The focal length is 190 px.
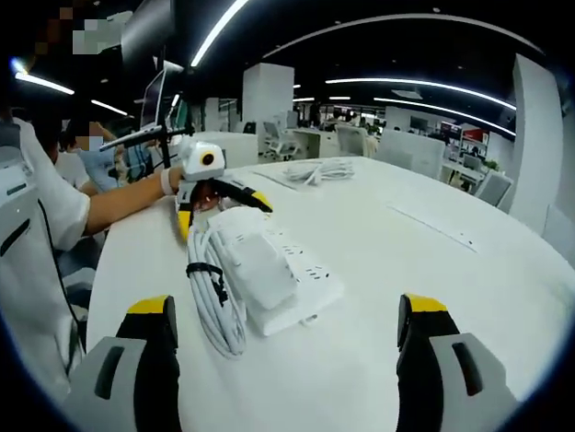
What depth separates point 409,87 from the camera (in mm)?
3714

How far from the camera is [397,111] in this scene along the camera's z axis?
438.7cm

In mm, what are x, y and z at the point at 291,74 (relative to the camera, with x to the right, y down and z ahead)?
(100, -3913, 4339)

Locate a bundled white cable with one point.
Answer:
[214, 295]

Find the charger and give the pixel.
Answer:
(256,262)

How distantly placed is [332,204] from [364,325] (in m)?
0.291

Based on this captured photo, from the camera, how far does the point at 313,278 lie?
203 mm

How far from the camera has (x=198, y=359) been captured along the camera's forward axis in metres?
0.118

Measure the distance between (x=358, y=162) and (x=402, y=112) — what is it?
5292 mm

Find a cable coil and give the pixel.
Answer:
[316,170]

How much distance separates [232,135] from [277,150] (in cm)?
134.2

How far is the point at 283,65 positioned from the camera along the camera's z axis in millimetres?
4147

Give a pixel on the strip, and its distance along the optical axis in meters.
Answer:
(306, 272), 0.212 meters

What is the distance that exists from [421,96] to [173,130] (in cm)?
618.0

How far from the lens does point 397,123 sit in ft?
14.731

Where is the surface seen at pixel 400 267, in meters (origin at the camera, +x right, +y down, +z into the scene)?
(0.157, 0.071, 0.230)

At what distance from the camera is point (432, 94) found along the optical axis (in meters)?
3.515

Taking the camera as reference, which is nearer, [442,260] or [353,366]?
[353,366]

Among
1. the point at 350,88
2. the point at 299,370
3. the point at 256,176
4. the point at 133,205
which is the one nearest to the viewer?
the point at 299,370

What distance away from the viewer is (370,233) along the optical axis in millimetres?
311
